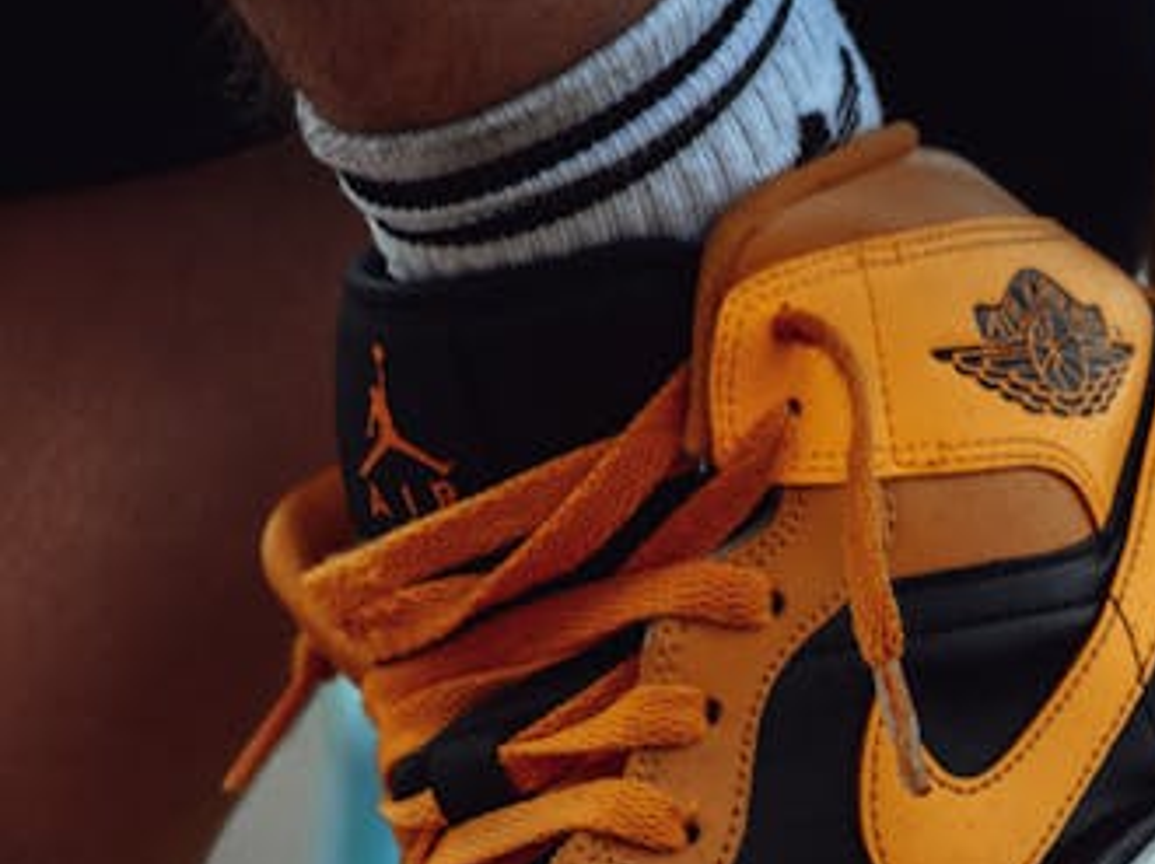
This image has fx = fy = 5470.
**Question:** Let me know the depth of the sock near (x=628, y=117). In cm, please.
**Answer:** 89 cm

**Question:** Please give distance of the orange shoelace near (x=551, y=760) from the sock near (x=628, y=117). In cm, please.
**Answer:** 11 cm

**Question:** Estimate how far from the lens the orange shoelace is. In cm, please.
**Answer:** 92 cm

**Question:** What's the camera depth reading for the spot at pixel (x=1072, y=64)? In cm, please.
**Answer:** 105 cm

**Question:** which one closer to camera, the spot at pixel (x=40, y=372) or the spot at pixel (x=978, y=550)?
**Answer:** the spot at pixel (x=978, y=550)

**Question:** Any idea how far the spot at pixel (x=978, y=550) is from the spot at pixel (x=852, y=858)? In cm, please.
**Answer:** 6 cm

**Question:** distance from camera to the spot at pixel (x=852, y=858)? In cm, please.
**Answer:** 91 cm

